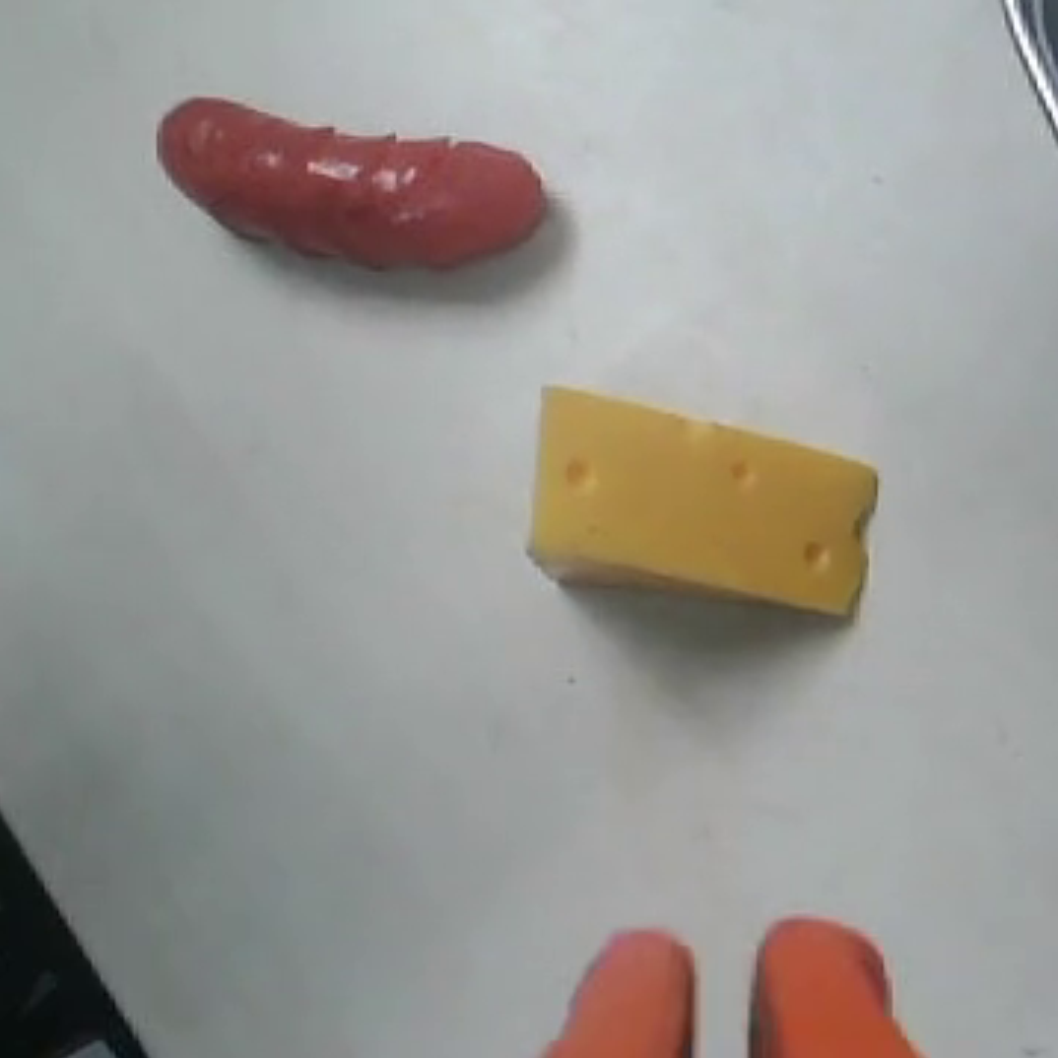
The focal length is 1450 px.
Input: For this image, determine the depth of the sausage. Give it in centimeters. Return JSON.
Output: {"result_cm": 32.7}
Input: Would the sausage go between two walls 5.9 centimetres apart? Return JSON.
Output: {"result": true}
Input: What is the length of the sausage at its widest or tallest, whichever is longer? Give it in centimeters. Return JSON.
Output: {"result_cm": 9.4}
